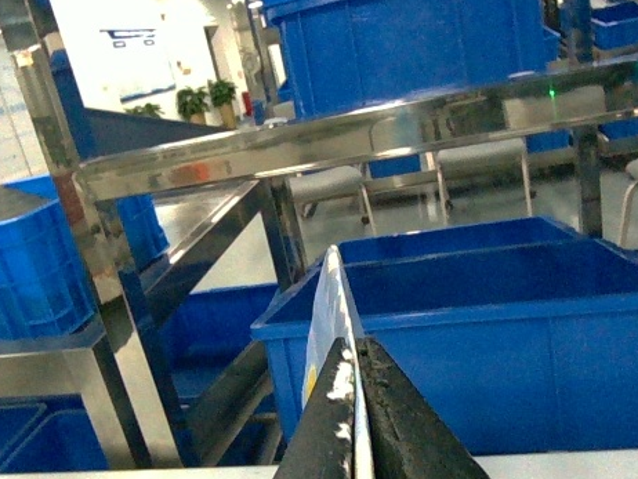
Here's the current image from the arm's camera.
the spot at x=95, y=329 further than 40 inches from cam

no

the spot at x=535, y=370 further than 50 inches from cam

no

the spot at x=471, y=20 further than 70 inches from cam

no

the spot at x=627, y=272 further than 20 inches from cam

yes

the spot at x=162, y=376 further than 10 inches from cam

yes

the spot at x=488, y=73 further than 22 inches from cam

yes

